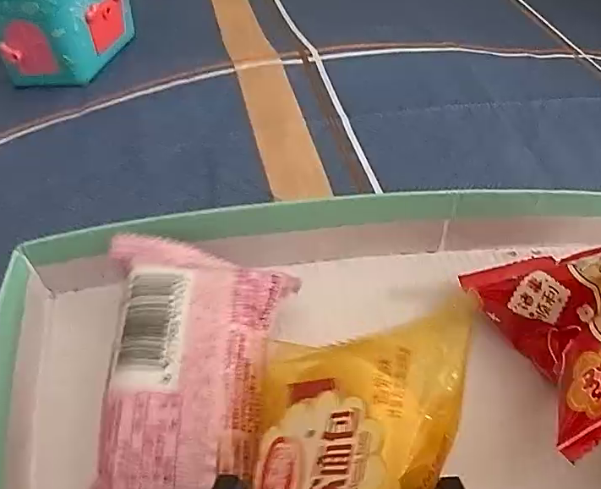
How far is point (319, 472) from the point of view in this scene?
91 millimetres

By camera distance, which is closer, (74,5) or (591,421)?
(591,421)

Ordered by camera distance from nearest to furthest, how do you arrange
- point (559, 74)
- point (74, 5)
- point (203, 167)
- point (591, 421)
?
point (591, 421) → point (203, 167) → point (74, 5) → point (559, 74)

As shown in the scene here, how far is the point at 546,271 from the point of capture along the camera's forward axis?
16.0cm

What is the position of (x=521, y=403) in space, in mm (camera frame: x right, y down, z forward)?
(79, 54, 166)

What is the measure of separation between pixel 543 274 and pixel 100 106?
250 millimetres

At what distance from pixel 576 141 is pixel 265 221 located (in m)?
0.186

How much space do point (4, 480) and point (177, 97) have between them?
8.34 inches

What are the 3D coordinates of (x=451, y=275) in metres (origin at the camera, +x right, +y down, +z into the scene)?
(0.060, 0.011, 0.201)

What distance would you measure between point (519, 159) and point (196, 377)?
0.639 ft

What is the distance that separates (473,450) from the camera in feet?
0.511

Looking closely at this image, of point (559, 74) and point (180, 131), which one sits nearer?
point (180, 131)

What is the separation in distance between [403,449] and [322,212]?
114 mm

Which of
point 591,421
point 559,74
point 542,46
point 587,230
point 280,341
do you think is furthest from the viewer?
point 542,46

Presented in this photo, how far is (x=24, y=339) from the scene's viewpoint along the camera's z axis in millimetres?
173

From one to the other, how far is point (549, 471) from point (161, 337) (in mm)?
134

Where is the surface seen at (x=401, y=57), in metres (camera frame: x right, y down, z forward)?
(0.059, -0.116, 0.301)

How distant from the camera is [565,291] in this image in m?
0.151

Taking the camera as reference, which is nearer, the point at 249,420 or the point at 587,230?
the point at 249,420

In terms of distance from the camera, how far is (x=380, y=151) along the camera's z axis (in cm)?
24.8

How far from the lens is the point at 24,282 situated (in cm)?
18.0

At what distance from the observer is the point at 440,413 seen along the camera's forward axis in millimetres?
97

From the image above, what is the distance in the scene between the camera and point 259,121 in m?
0.262
